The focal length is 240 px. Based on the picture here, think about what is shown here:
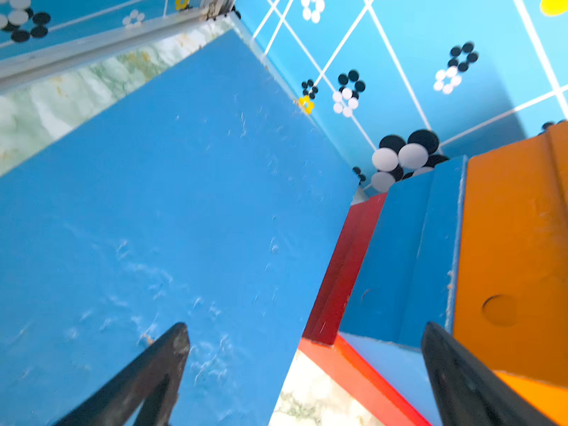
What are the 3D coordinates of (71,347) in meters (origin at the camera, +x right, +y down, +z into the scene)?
(-0.128, 0.076, 0.159)

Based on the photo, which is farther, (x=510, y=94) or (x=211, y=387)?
(x=510, y=94)

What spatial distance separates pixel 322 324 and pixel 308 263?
85 mm

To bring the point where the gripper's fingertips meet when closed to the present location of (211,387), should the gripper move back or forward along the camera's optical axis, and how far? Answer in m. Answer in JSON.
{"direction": "forward", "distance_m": 0.099}

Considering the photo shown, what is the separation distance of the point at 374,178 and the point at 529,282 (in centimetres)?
39.6

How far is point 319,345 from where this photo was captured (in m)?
0.29

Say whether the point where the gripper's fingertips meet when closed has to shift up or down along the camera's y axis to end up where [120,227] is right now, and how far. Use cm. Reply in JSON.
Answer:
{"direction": "up", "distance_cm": 3.6}

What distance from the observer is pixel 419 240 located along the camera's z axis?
10.36 inches

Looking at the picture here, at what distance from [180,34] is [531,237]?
492 mm

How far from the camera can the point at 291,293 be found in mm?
250

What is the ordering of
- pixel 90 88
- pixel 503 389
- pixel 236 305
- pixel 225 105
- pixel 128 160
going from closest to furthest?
pixel 503 389, pixel 128 160, pixel 236 305, pixel 225 105, pixel 90 88

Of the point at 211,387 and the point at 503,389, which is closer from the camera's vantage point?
the point at 503,389

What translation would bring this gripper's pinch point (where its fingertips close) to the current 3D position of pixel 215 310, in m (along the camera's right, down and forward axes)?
(-0.063, 0.030, 0.110)

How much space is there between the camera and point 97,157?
0.18 metres

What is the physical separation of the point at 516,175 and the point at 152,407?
33.3 centimetres

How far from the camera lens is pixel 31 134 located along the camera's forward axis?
255mm

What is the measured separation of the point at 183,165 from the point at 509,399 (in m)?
0.23

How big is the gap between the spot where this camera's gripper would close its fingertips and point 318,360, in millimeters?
308

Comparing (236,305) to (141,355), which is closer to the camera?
(141,355)

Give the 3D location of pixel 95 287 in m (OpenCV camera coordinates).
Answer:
(-0.123, 0.045, 0.169)

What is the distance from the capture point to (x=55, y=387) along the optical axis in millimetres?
153

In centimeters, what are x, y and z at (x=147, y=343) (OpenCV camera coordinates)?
(-9.4, 8.5, 17.9)

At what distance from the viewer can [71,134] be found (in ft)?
0.58

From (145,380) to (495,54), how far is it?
0.47m

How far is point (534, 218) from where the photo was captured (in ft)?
0.62

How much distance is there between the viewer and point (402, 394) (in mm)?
296

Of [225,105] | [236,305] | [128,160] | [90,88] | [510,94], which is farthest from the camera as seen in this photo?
[510,94]
